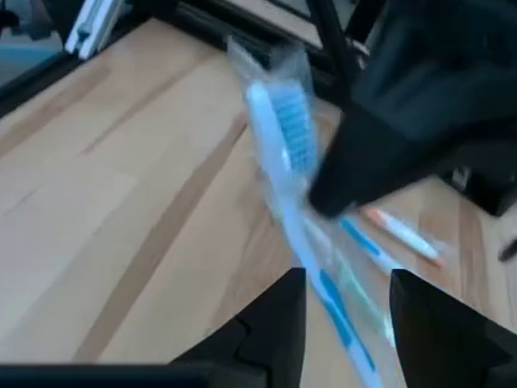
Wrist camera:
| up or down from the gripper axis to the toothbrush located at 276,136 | Up. |
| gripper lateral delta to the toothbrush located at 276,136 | Left by 2 cm. |
